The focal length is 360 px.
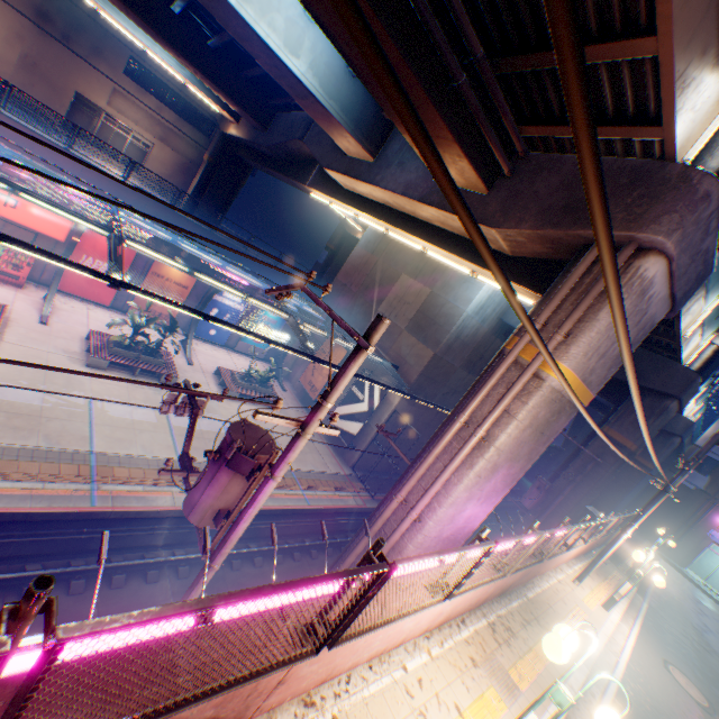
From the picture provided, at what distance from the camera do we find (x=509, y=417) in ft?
26.5

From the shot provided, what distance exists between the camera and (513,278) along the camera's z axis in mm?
9812

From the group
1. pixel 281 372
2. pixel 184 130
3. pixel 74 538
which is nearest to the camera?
pixel 74 538

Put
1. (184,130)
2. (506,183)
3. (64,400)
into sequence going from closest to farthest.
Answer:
(506,183), (64,400), (184,130)

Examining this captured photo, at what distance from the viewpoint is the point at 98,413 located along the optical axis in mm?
14227

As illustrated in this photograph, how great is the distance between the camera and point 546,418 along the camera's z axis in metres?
8.63

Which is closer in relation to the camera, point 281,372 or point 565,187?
point 565,187

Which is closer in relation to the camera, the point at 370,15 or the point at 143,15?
the point at 370,15

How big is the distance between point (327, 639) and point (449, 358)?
20.2 metres

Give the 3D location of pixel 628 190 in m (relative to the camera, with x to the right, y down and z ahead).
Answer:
(5.38, -3.38, 7.19)

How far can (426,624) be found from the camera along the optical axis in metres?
5.67

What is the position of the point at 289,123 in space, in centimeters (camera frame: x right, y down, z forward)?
(-370, -1248, 1897)

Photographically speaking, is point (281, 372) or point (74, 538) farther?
point (281, 372)

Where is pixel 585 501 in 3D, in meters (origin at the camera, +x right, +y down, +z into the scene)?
(12.16, 7.63, 19.31)

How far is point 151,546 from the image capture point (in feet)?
40.9

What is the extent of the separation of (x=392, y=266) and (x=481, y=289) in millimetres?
7364

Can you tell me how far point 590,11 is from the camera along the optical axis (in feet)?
18.3

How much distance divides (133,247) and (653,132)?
13.8 metres

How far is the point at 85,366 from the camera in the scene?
16.2 meters

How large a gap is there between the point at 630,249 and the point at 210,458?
8.80m

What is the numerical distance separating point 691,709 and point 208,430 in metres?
19.1

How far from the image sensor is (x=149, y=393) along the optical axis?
17.2 m

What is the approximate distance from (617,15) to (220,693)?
9.55 m
